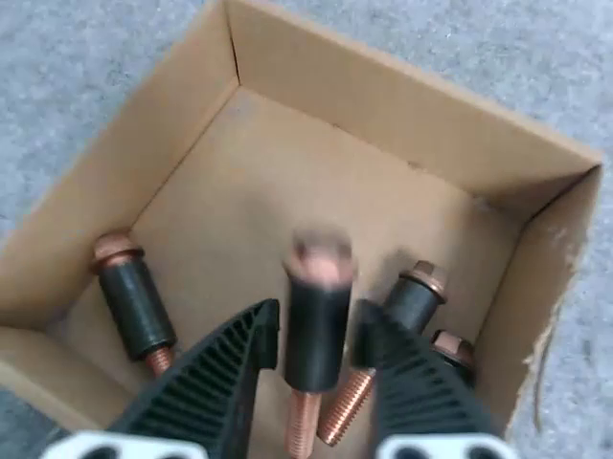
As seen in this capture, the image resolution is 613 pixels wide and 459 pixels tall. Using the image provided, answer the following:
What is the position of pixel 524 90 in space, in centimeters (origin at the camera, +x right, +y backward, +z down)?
(10.6, -22.2, -7.2)

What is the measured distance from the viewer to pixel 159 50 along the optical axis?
0.230m

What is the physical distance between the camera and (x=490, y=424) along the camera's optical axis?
8.0 cm

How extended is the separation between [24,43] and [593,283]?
30.4 centimetres

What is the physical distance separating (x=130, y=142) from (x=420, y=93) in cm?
11.0

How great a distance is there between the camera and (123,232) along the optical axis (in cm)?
18.0

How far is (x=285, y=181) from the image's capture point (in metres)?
0.199

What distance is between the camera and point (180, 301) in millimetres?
177

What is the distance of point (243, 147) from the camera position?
0.670 feet

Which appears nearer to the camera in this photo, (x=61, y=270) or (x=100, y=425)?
(x=100, y=425)

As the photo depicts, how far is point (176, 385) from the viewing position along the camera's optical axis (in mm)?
89

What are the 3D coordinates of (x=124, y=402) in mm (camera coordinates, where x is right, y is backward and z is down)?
(-66, -148, 59)

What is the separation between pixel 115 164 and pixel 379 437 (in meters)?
0.134

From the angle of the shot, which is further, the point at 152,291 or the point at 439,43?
the point at 439,43

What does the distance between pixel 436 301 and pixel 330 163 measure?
0.262 ft

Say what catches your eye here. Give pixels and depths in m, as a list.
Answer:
- black sleeve [317,335]: 0.116 m
- box floor [260,191]: 0.196 m

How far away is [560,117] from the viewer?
0.706 ft

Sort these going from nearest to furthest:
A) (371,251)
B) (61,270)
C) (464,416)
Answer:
(464,416), (61,270), (371,251)
